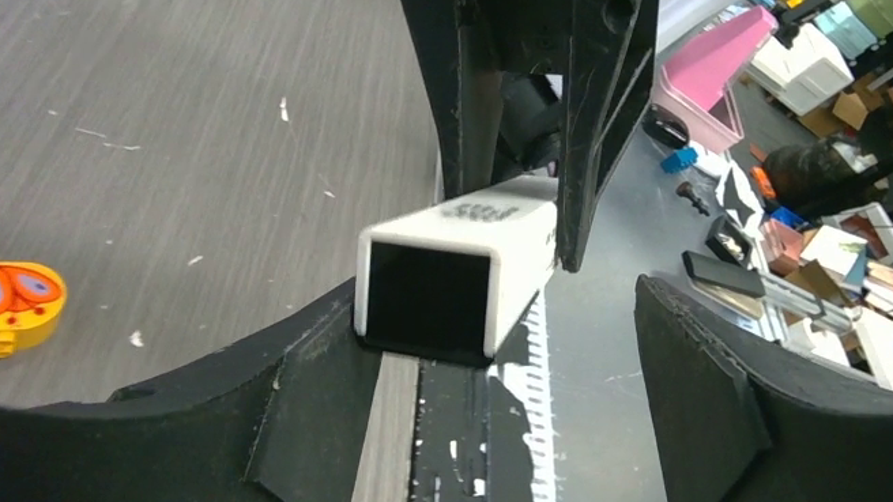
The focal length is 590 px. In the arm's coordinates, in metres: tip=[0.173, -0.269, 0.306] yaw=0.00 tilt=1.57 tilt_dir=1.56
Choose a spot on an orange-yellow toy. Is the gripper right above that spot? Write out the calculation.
Orange-yellow toy: pixel (3, 297)
Where the gripper would land: (506, 279)
Offset right in the picture: about -0.144 m
Offset up in the picture: about 0.077 m, ignoring height (the point only appears below the landing spot because of the viewpoint)
Picture right, in the arm's axes = (cos(yaw), sin(yaw)) = (cos(0.00), sin(0.00)) = (1.000, 0.000)
Picture up, in the arm's axes = (-sin(yaw), cos(yaw)) = (0.000, 1.000)
Move = offset right * picture right + offset up * picture up = -0.144 * (1.000, 0.000) + 0.077 * (0.000, 1.000) = (-0.144, 0.077) m
New position = tip + move = (0.173, -0.269) + (-0.144, 0.077) = (0.029, -0.192) m
Length of the move = sqrt((-0.144)^2 + 0.077^2) = 0.163 m
Lined up (within 0.02 m)? 0.163 >= 0.02, so no
